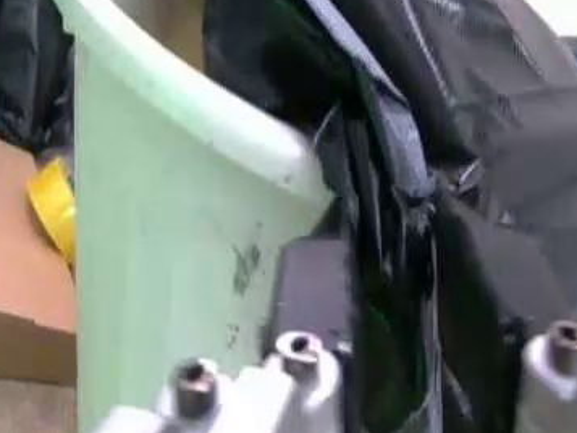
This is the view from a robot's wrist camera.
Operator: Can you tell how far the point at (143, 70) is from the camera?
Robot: It's 0.143 m away.
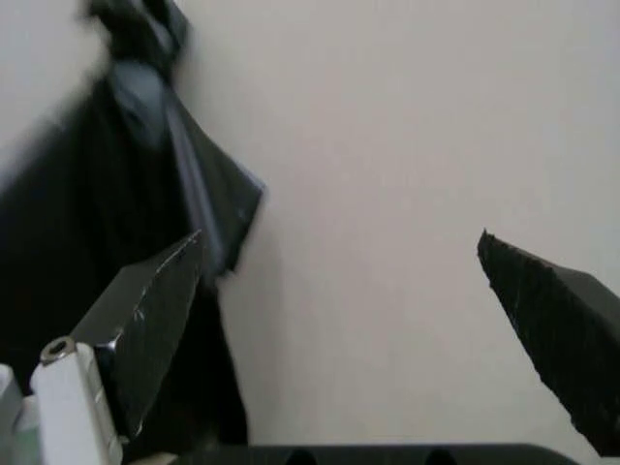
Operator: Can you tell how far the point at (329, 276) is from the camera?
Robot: It's 0.335 m away.
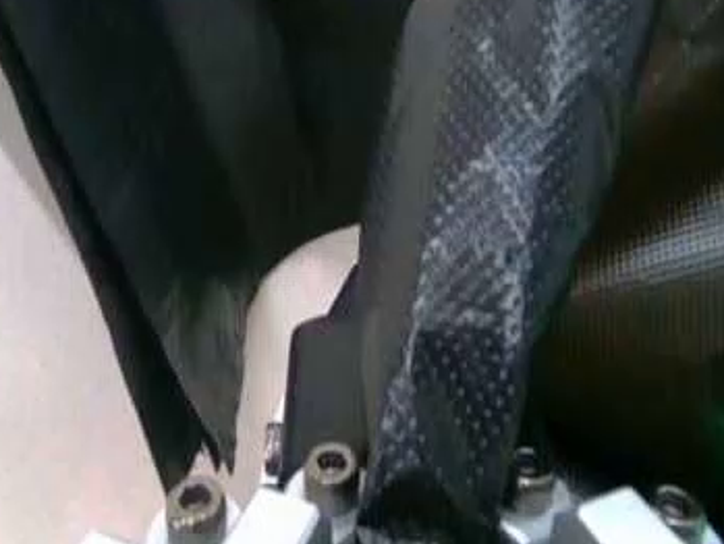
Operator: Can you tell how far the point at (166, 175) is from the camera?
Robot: It's 0.322 m away.
